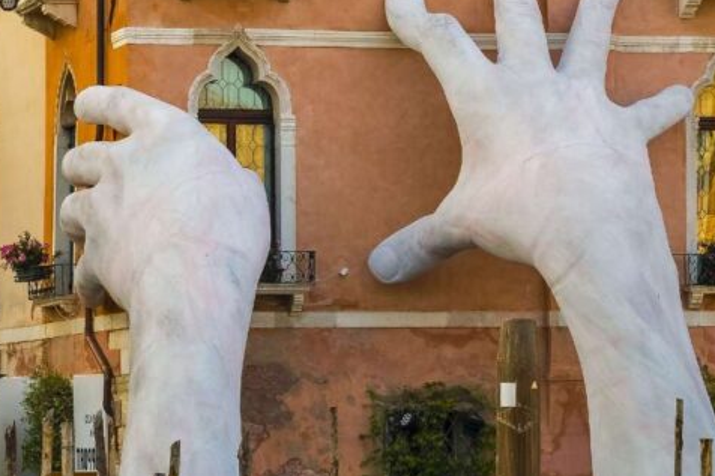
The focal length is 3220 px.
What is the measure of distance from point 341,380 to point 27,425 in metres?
4.07

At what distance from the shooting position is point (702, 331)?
3244 cm

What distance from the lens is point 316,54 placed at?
105ft

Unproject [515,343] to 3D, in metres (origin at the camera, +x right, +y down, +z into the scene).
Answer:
(1.22, 0.81, 24.78)

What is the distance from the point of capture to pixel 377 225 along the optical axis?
105 feet

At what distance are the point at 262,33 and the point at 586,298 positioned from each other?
14.9 feet

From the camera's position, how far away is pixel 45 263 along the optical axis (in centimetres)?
3382

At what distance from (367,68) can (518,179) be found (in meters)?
2.61

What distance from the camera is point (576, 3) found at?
105 feet

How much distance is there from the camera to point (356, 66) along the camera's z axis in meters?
31.9

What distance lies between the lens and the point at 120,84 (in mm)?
31678

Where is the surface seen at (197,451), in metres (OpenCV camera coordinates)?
(-1.42, 1.89, 28.67)

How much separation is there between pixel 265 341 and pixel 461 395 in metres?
2.05

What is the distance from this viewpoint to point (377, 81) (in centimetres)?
3195

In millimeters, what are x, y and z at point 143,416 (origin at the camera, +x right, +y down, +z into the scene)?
(-1917, 1601, 28925)

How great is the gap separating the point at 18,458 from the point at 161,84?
4.90 m

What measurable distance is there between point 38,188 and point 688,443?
891 cm

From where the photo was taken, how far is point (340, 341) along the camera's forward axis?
104 feet
